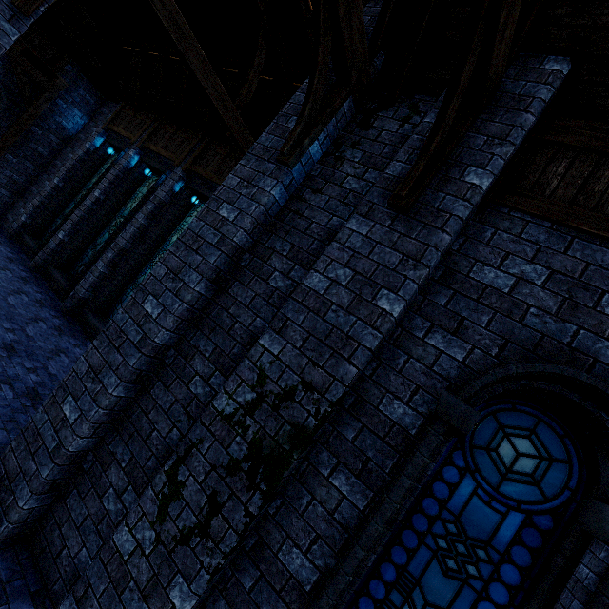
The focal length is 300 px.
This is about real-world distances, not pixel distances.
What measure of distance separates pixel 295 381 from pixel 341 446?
2.33 ft

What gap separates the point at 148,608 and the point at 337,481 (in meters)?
1.85

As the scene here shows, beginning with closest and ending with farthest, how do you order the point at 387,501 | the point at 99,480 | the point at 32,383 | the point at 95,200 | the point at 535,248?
the point at 387,501 → the point at 535,248 → the point at 99,480 → the point at 32,383 → the point at 95,200

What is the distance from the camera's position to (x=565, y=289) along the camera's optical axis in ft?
8.48

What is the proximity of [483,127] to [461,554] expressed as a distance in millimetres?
3928

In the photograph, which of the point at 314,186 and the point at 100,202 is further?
the point at 100,202

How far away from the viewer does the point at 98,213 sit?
10992mm

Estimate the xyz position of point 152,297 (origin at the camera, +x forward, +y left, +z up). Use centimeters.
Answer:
(374, 186, 9)

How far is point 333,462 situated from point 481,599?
1.51m

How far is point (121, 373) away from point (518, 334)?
405 centimetres

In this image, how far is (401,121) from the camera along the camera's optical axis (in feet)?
12.5

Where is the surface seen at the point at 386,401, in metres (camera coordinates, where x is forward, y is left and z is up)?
(2.74, -0.74, -0.87)

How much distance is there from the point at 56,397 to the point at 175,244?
2336mm

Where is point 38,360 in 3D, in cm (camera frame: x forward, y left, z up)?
(650, 567, -119)

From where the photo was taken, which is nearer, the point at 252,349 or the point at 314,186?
the point at 252,349

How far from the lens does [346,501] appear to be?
257cm

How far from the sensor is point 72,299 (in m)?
9.34

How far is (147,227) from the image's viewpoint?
9.81 m

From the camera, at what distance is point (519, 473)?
261 centimetres

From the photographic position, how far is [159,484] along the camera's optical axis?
286 centimetres

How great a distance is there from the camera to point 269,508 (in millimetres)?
2742

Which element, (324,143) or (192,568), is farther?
(324,143)

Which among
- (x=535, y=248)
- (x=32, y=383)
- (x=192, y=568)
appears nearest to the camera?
(x=192, y=568)
